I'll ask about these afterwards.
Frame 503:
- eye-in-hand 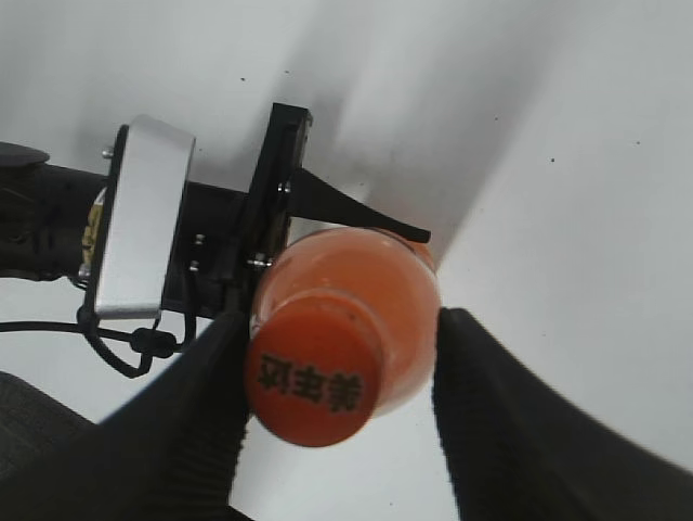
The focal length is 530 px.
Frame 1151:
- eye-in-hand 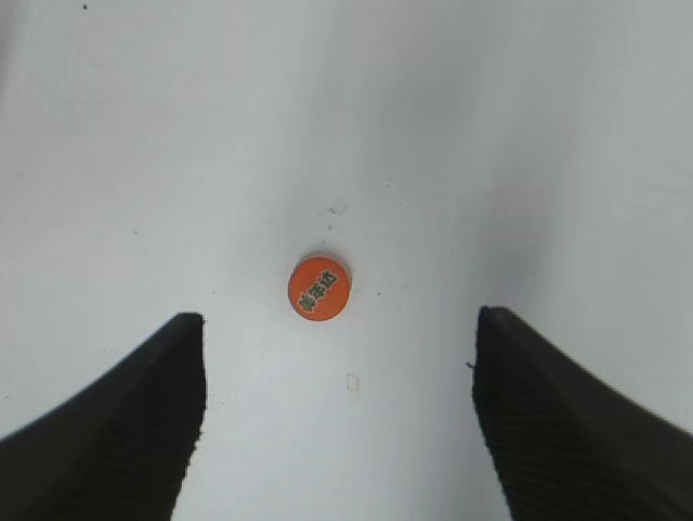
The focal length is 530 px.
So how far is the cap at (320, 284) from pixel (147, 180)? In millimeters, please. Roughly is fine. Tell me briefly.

Straight line: 94mm.

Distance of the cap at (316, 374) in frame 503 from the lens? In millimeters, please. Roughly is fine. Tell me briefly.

104mm.

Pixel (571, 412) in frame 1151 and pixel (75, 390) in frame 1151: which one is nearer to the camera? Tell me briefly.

Pixel (571, 412) in frame 1151 is nearer.

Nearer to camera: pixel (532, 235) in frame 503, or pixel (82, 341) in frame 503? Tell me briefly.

It's pixel (532, 235) in frame 503.

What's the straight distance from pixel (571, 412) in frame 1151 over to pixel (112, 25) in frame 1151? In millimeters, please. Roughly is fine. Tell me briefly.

My estimate is 250mm.

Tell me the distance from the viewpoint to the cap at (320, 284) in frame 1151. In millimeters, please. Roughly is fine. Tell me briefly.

239mm from the camera.

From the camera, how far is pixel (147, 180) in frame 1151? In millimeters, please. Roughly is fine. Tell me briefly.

248mm, roughly.

